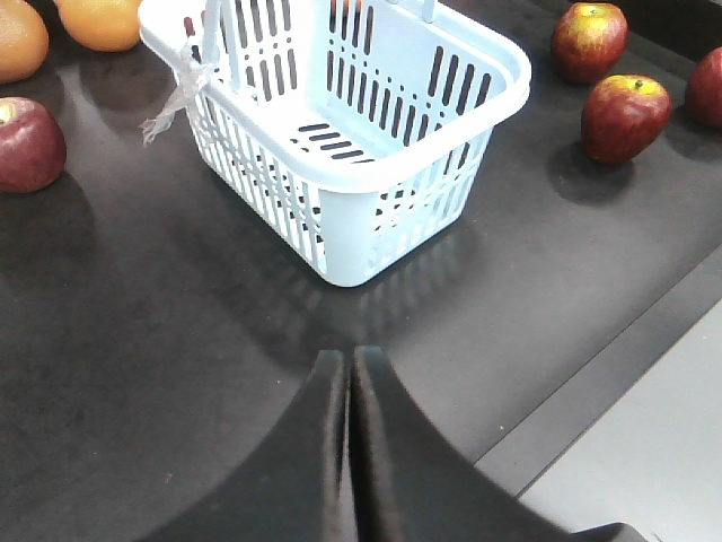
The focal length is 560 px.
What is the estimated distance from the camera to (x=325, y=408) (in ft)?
0.294

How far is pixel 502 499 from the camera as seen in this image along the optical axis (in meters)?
0.066

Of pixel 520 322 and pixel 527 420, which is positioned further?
pixel 520 322

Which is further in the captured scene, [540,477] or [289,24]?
[289,24]

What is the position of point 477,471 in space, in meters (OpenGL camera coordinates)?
(0.017, -0.028, -0.072)

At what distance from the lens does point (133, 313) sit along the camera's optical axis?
1.399 feet

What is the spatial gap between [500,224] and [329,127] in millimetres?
203

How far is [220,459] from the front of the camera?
1.173 ft

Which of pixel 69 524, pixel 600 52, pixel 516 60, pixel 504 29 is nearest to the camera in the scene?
pixel 69 524

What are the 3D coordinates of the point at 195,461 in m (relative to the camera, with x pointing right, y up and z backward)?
(-0.097, -0.134, -0.357)

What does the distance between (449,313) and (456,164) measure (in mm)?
115

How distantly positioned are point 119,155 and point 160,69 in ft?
0.480

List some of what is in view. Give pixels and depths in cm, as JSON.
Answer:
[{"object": "basket", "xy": [372, 169], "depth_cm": 32.3}]

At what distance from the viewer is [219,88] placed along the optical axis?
1.198 feet

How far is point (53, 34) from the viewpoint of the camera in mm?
672

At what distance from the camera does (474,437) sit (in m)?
0.373

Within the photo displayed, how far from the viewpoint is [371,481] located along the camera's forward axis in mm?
74

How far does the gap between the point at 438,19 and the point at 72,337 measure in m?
0.368
